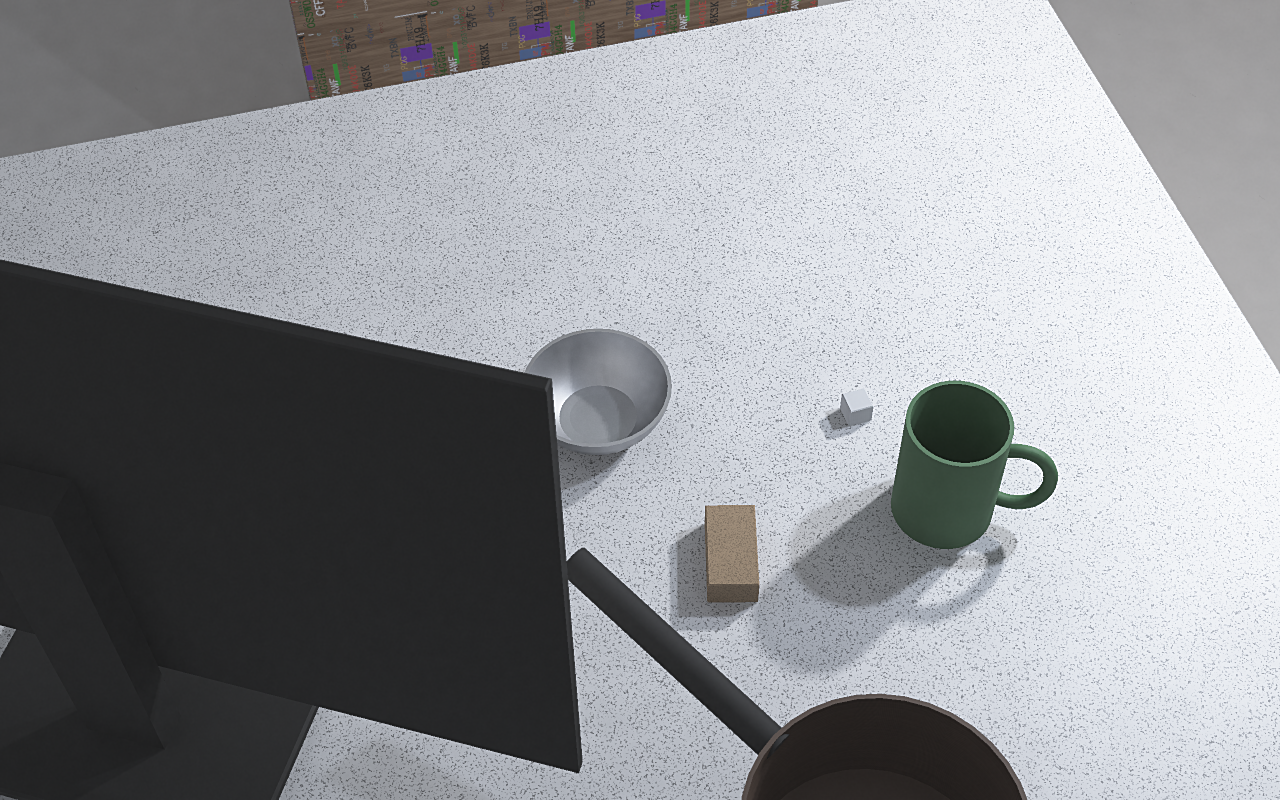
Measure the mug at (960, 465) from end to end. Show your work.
True size: about 10.3 cm
Endpoints: (919, 393), (990, 519)
Size in the image = sqrt((990 - 919)^2 + (519 - 393)^2) = 145 px
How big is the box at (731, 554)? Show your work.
True size: about 7.0 cm
Endpoints: (730, 505), (733, 601)
Size in the image = sqrt((733 - 730)^2 + (601 - 505)^2) = 96 px
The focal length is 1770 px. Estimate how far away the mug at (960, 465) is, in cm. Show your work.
Distance = focal length * true size / size in the image = 1770 * 10.3 / 145 = 125.7 cm
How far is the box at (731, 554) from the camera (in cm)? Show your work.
Distance = focal length * true size / size in the image = 1770 * 7.0 / 96 = 129.1 cm
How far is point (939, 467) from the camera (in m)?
1.180
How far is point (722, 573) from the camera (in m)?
1.214
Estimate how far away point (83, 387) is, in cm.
87.8
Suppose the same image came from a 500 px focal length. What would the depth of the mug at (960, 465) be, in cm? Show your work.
Distance = focal length * true size / size in the image = 500 * 10.3 / 145 = 35.5 cm
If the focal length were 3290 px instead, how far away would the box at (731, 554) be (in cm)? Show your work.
Distance = focal length * true size / size in the image = 3290 * 7.0 / 96 = 239.9 cm
